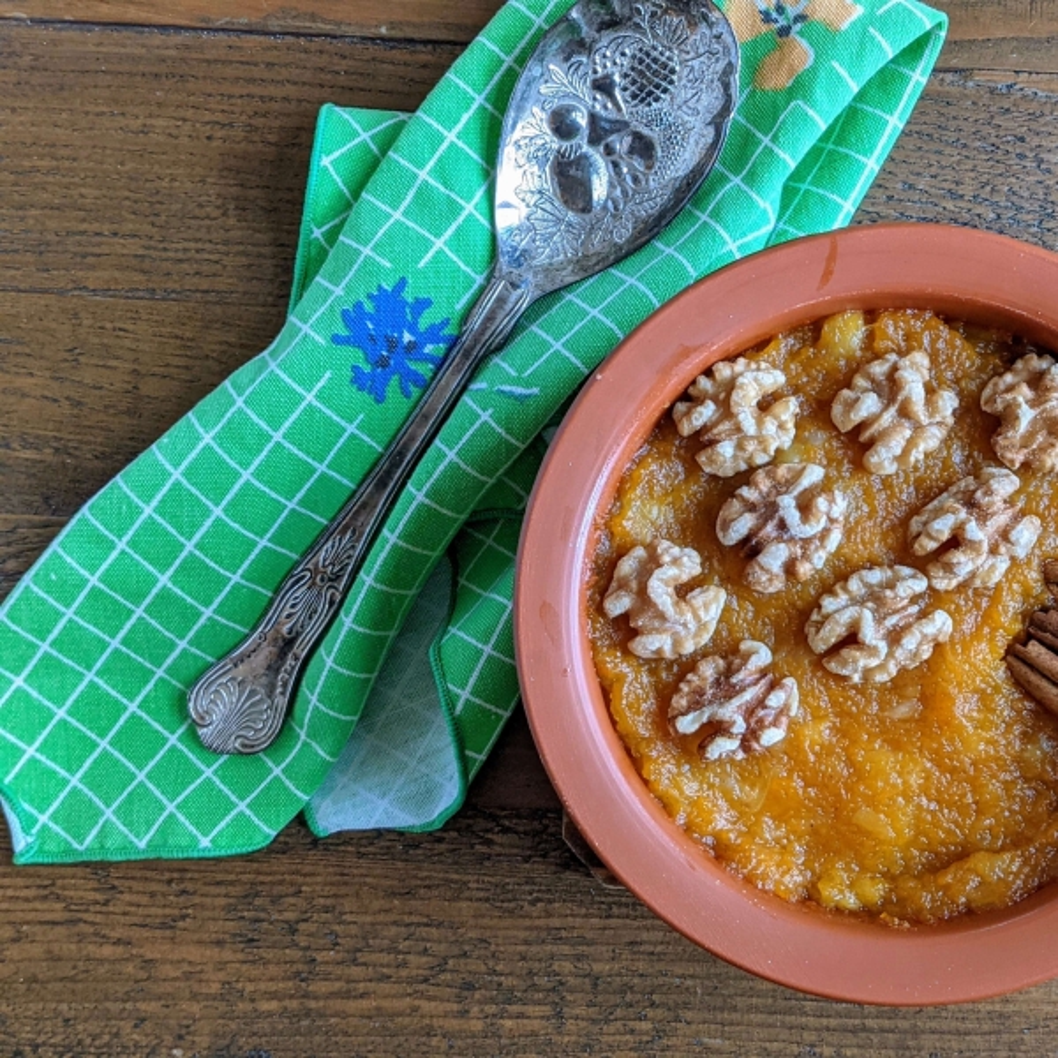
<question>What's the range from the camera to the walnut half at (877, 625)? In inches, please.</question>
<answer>13.0 in.</answer>
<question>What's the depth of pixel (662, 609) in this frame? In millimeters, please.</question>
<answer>332 mm.</answer>
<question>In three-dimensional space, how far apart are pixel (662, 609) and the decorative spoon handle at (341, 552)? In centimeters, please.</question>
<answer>9.8 cm.</answer>
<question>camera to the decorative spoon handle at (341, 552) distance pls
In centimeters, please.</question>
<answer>39.5 cm.</answer>
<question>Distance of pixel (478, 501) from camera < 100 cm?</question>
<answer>Yep.</answer>
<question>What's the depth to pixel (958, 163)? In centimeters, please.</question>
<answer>40.2 cm.</answer>
